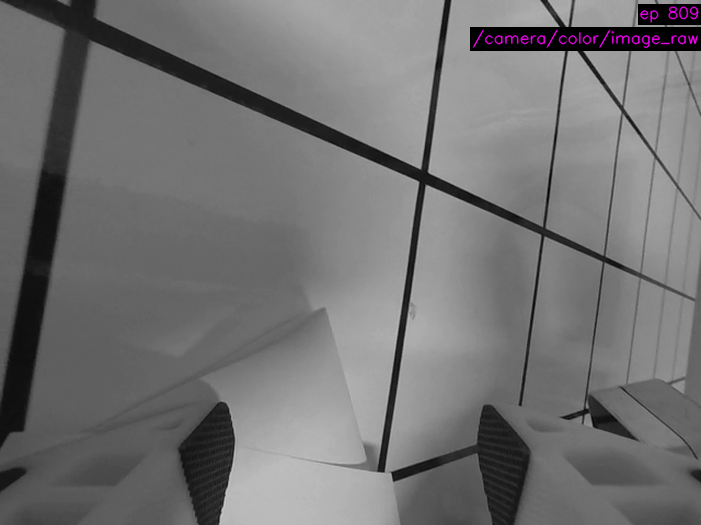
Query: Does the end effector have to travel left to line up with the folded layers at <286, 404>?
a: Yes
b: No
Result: a: Yes
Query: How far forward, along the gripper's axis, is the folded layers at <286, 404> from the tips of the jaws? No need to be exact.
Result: 13 mm
